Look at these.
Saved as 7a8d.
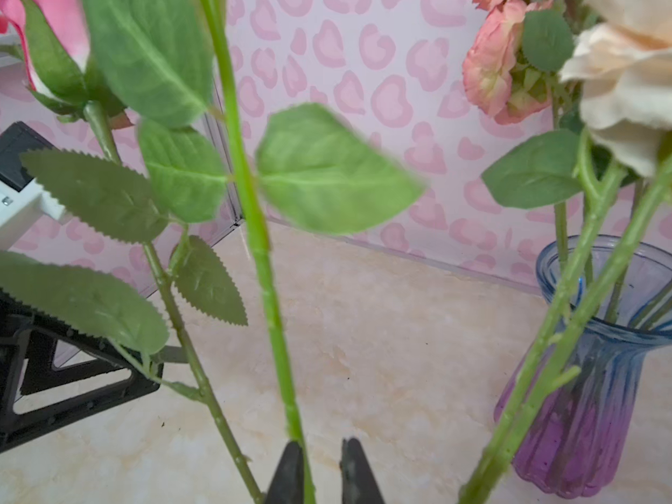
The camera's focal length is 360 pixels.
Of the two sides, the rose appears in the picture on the right.
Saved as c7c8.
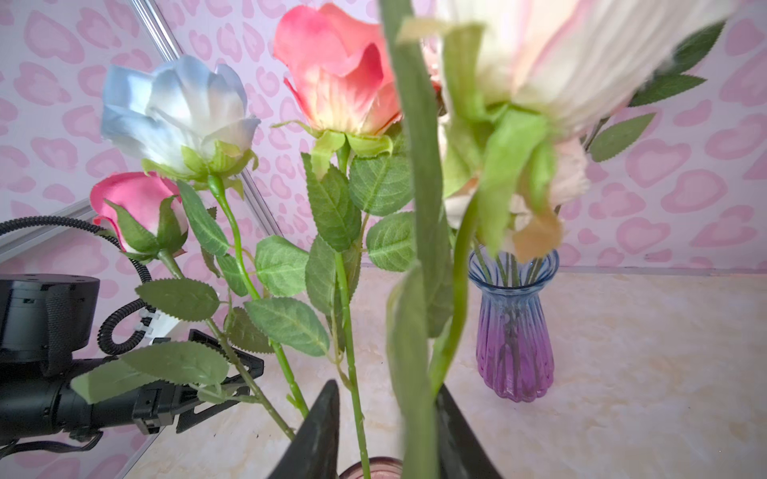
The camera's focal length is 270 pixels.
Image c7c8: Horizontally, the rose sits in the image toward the left.
